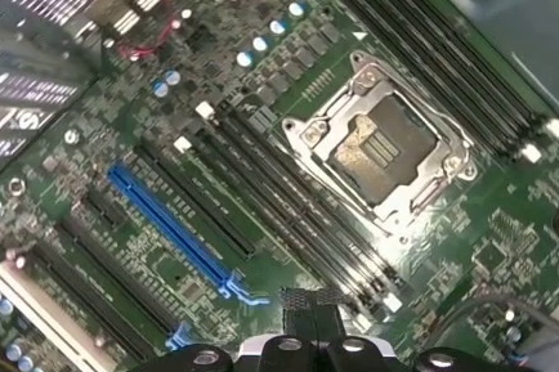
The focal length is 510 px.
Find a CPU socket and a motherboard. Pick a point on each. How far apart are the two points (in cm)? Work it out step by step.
CPU socket: at (379, 144), depth ≈ 29.5 cm
Motherboard: at (321, 131), depth ≈ 29.3 cm
Offset across the image ≈ 3.5 cm
Depth offset = 29.5 - 29.3 = 0.2 cm
Straight-line distance = √(offset across the image² + depth offset²) = √(3.5² + 0.2²) = 3.5 cm
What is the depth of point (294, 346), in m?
0.107
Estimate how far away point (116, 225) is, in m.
0.285
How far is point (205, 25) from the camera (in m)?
0.284
